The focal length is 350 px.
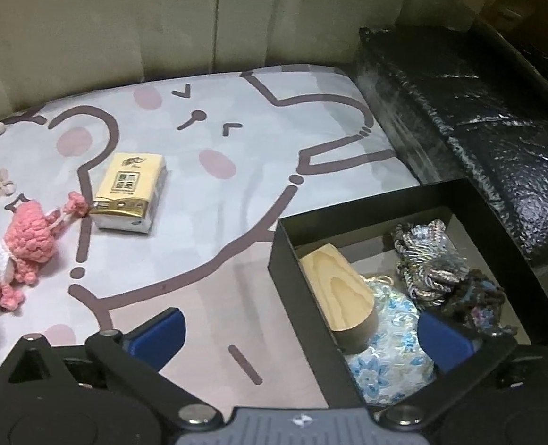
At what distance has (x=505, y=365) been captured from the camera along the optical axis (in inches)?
2.85

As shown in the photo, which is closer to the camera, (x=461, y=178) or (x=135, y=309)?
(x=135, y=309)

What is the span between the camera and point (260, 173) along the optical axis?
0.35 meters

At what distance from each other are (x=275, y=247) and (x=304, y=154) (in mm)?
148

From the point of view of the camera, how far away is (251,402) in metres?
0.23

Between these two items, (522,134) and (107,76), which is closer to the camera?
(522,134)

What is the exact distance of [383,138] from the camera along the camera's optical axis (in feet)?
1.34

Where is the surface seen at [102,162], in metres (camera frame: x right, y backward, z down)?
(-0.180, -0.333, -0.063)

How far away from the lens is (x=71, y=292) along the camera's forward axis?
257 millimetres

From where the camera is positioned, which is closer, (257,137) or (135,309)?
(135,309)

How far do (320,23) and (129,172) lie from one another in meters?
0.31

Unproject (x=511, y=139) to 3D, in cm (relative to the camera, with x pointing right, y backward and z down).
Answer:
(25.9, -31.3, -9.3)

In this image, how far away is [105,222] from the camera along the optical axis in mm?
284

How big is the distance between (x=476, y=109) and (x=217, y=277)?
0.32 metres

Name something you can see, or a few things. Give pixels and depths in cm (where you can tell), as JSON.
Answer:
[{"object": "cloth", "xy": [217, 167], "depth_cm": 34.5}, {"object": "tissue pack", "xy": [128, 192], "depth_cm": 28.5}, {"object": "open box", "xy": [401, 290]}, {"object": "wooden block", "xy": [340, 290], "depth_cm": 23.3}]

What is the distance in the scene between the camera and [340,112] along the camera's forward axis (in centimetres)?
41.9

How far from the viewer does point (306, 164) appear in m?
0.36

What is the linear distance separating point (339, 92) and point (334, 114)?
4.6 centimetres
